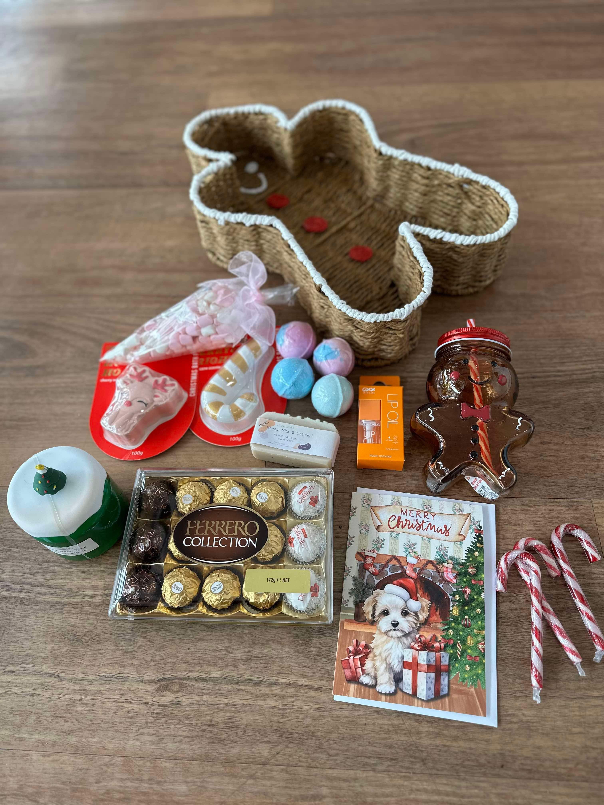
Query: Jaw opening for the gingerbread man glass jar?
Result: 96 mm
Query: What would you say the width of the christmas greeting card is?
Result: 121 mm
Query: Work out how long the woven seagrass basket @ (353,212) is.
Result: 333 mm
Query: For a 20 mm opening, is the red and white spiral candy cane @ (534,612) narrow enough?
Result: No
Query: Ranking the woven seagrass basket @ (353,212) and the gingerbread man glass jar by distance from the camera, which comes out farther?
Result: The woven seagrass basket
